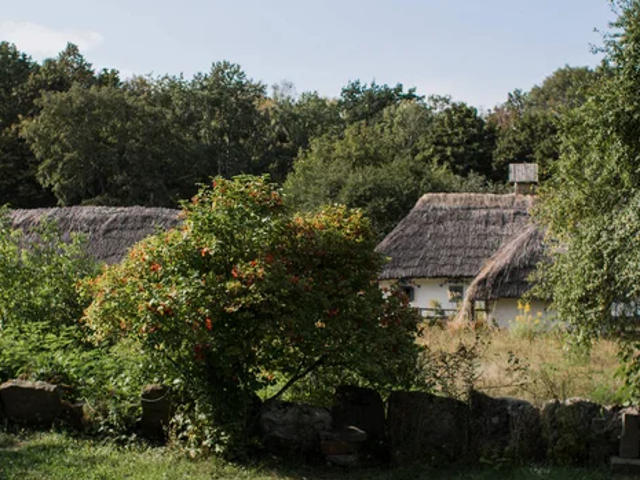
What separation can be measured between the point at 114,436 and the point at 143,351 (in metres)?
1.09

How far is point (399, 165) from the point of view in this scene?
126 feet

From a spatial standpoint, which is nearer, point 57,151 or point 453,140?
point 57,151

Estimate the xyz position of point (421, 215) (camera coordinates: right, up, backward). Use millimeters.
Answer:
(3508, 853, -29987)

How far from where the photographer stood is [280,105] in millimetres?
54683

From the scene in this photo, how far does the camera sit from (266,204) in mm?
9550

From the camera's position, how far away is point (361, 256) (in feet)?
31.9

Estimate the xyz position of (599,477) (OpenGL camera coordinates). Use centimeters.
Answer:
(269, -229, -837)

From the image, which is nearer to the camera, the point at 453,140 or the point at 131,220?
the point at 131,220

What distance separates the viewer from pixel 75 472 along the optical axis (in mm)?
8209

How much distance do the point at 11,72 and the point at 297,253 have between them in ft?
131

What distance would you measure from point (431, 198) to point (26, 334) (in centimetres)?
2067

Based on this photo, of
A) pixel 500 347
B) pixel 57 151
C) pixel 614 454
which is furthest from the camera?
pixel 57 151

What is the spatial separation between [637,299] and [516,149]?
116ft

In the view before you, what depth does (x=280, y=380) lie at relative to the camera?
1070cm

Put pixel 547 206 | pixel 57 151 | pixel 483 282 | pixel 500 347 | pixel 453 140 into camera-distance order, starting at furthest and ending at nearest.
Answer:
pixel 453 140 → pixel 57 151 → pixel 483 282 → pixel 500 347 → pixel 547 206

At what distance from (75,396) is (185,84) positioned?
127ft

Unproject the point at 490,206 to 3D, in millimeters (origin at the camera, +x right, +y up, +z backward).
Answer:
(5905, 1142, -30176)

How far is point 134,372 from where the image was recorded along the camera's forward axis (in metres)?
9.98

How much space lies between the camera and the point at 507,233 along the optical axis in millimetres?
28871

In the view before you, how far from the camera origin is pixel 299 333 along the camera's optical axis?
8929 mm

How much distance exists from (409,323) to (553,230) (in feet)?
14.0

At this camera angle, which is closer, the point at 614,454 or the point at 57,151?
the point at 614,454
